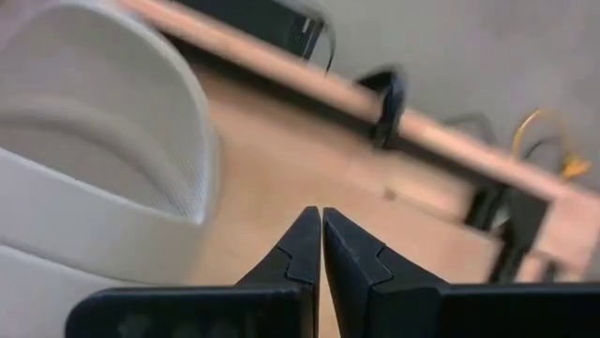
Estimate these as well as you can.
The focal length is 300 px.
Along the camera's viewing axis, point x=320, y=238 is 8.1 cm out.
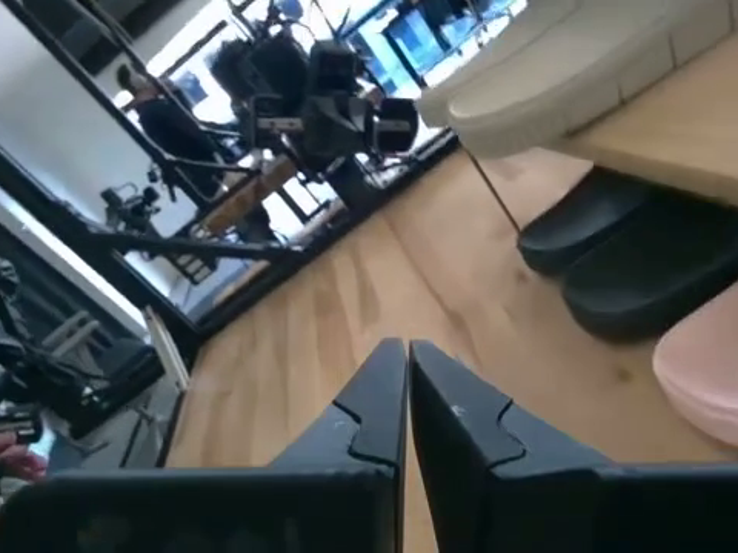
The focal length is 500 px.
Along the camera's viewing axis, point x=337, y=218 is 80.4 cm out.
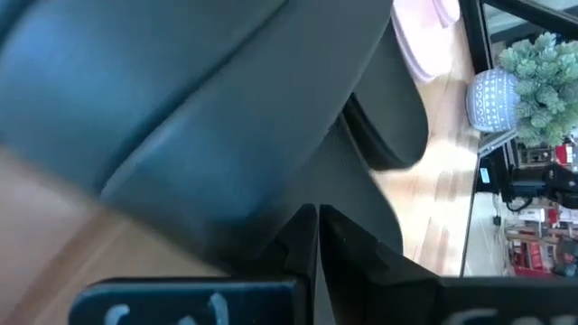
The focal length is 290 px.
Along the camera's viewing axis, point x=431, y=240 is 29.8 cm out.
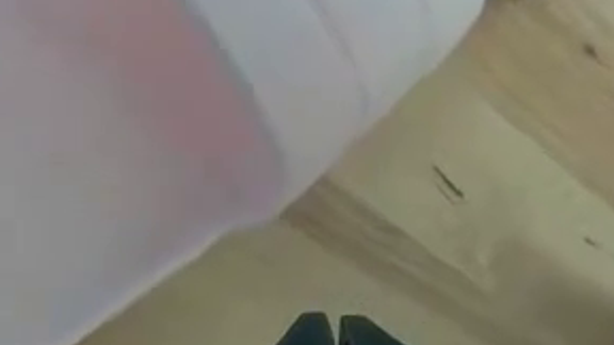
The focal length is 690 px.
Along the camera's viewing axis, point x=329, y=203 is 18.9 cm out.
